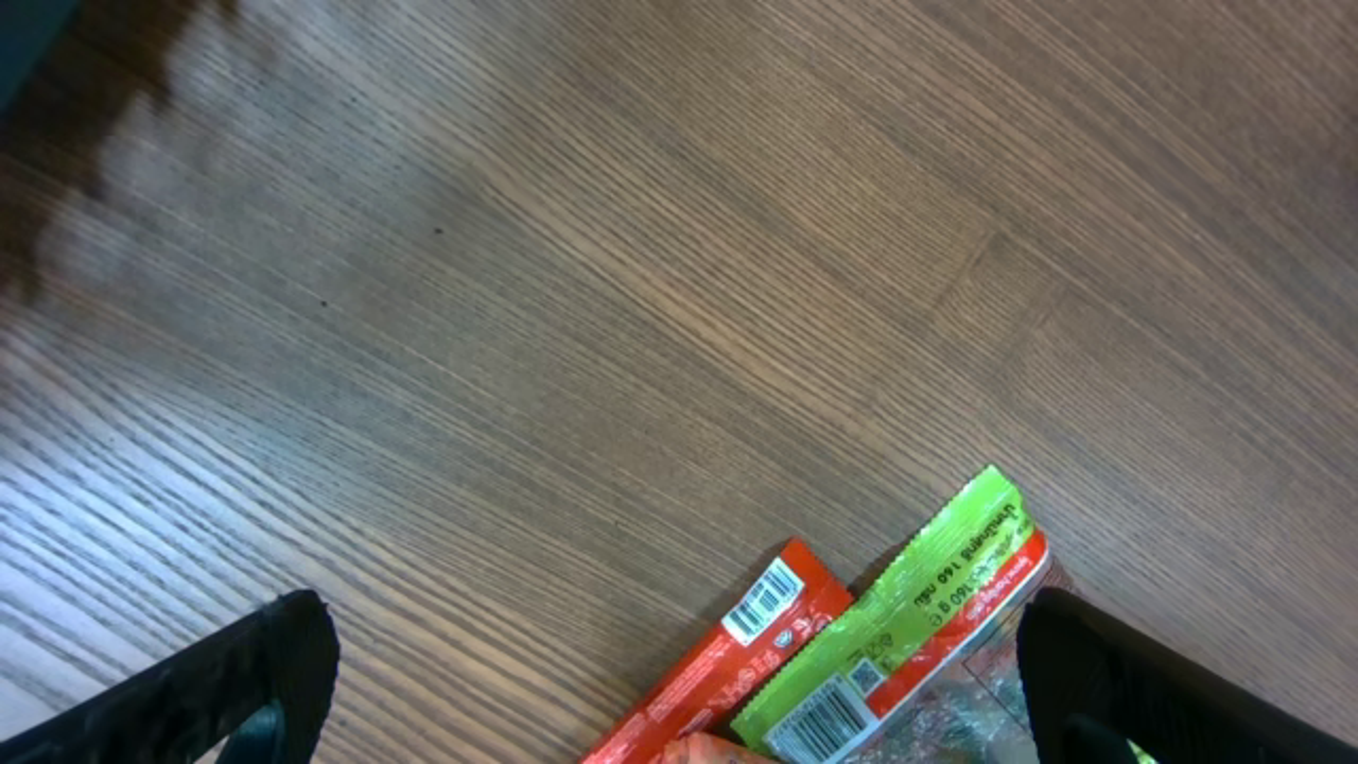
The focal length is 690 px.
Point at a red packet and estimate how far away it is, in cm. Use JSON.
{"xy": [794, 601], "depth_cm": 26.1}
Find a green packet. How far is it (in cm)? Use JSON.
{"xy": [972, 559], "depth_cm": 26.4}
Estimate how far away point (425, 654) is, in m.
0.255
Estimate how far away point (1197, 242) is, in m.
0.267
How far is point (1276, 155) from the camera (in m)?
0.265
